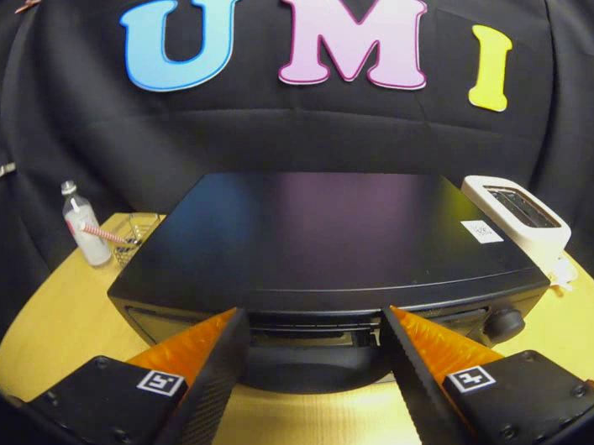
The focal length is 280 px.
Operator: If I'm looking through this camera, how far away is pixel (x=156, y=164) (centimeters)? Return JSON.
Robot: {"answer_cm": 65.3}
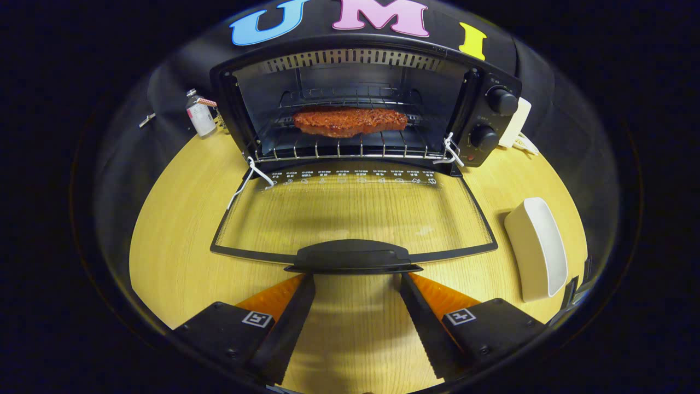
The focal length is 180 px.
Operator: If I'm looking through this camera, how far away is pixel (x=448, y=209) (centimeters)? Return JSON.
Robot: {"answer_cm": 20.1}
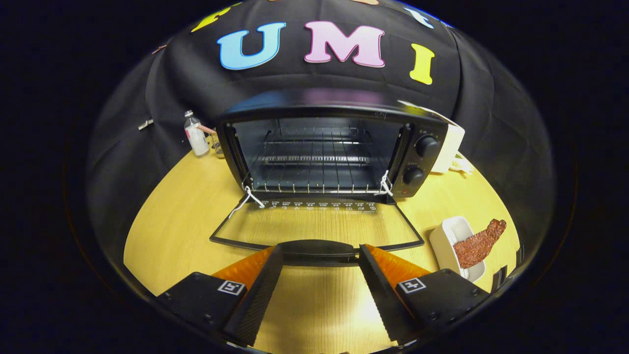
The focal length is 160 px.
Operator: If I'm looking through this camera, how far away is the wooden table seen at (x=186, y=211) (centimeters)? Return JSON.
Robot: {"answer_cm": 27.8}
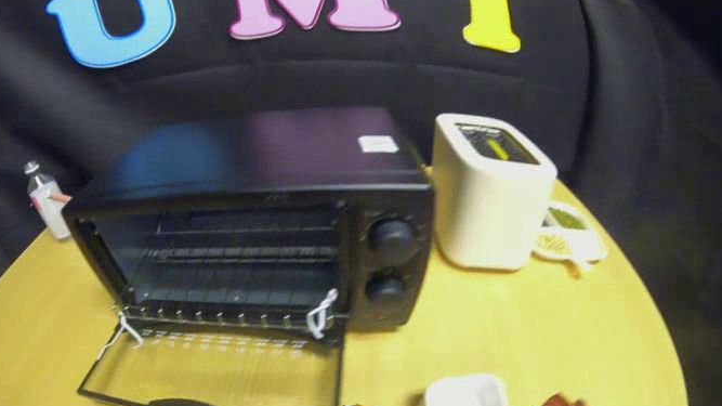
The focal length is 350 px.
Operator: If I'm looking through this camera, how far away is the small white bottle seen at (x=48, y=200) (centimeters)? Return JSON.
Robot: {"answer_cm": 46.3}
